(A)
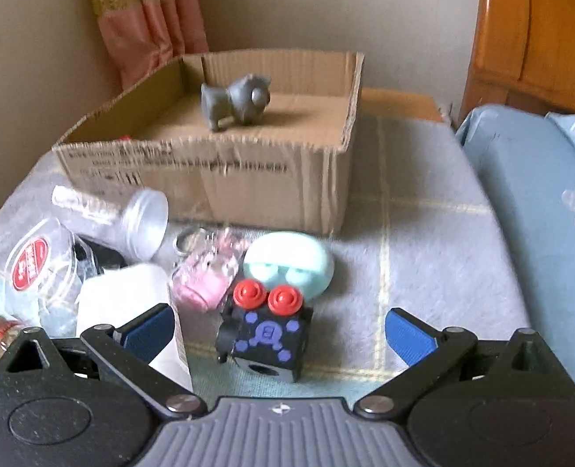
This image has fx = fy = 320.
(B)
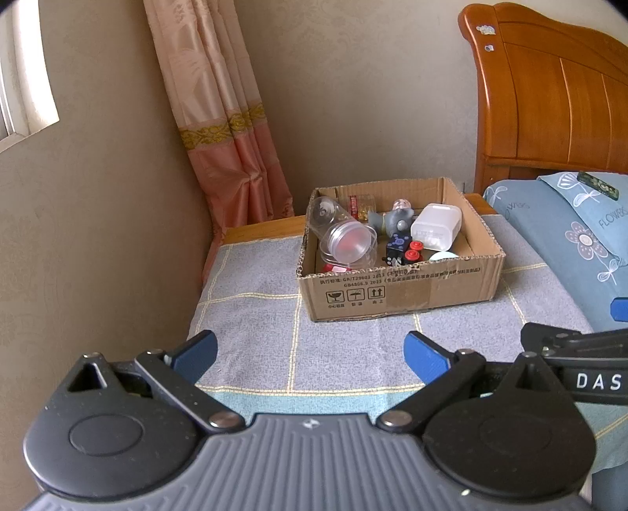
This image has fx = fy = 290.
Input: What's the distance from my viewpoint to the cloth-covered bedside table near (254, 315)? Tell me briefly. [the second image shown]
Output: About 391 mm.
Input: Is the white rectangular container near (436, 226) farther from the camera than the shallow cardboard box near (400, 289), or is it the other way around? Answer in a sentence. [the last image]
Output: I think the white rectangular container.
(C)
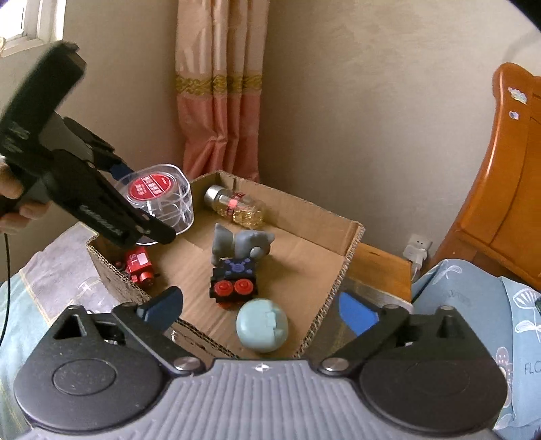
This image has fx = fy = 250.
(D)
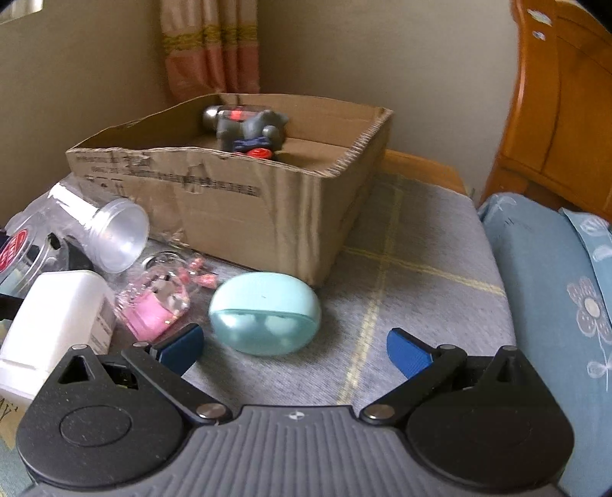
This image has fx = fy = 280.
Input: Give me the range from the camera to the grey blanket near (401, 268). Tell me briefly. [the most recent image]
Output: Roughly 198 mm from the viewpoint.
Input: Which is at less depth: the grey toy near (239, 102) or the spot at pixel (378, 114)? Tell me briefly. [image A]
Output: The grey toy near (239, 102).
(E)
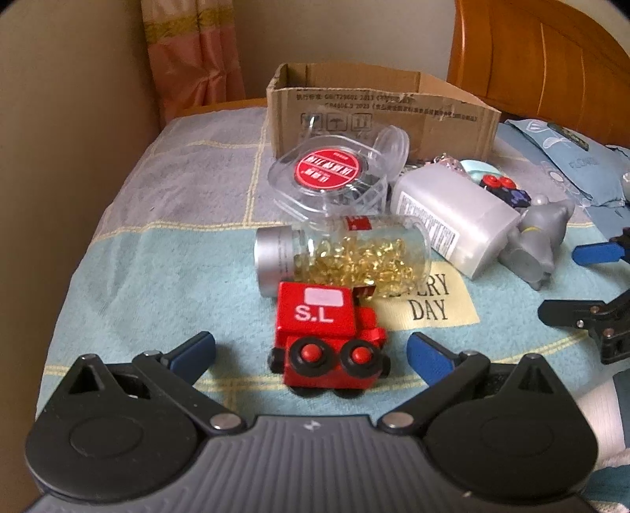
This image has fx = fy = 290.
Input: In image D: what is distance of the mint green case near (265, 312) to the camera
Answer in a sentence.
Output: The camera is 136 mm from the mint green case near (265, 312).
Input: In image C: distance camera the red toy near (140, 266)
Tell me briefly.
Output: Roughly 269 mm from the viewpoint.
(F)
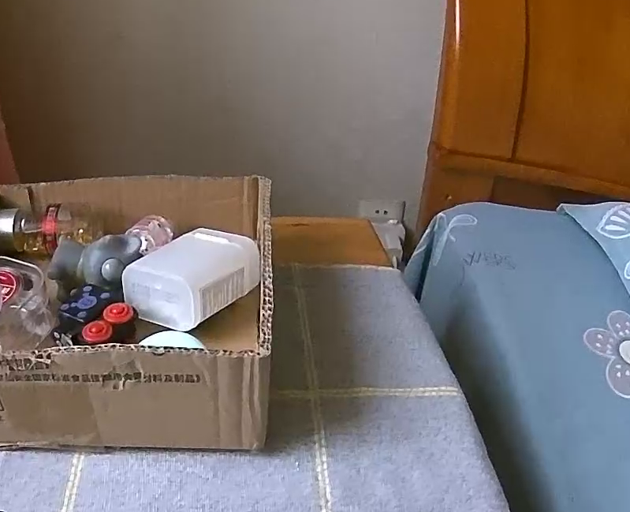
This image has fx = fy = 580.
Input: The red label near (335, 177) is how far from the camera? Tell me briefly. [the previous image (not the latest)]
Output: Close to 184 mm.
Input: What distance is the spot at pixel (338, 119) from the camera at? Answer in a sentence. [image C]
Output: It's roughly 762 mm from the lens.
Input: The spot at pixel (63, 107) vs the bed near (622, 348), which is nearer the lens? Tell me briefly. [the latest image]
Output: The bed near (622, 348).
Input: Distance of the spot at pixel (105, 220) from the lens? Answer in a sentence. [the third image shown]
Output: It's about 133 mm away.
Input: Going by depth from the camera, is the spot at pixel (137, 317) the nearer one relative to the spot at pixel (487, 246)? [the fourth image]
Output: Yep
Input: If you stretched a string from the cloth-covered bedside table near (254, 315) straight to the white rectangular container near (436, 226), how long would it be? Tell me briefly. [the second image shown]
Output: Estimated: 280 mm.
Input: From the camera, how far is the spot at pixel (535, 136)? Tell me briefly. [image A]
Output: Estimated at 530 mm.
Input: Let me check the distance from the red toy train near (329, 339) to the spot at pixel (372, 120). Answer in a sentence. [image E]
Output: It comes to 222 mm.
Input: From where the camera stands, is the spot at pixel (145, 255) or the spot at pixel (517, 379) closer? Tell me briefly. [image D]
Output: Closer: the spot at pixel (517, 379)
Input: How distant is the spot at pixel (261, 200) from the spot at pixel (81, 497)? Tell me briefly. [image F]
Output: Somewhere around 269 mm.
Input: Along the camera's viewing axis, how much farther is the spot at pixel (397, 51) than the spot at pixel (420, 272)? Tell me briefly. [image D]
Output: Looks like 416 mm.
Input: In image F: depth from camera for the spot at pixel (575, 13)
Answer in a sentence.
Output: I'd say 798 mm.
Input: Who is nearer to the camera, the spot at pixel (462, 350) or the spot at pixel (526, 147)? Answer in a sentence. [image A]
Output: The spot at pixel (462, 350) is the nearer one.
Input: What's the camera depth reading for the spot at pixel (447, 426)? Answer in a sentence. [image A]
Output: The camera is 46 mm from the spot at pixel (447, 426).
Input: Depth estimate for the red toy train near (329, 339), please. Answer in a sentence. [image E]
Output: The camera is 125 mm from the red toy train near (329, 339).
